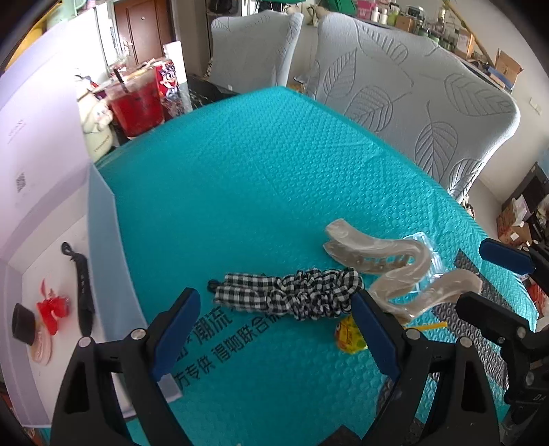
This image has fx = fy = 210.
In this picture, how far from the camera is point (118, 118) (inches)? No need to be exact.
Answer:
9 in
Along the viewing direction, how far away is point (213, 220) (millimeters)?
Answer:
175 mm
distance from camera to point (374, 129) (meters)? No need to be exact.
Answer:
0.34 m
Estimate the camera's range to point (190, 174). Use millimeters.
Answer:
204 mm
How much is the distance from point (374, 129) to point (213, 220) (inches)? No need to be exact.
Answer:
14 in
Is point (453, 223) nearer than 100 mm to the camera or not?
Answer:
no
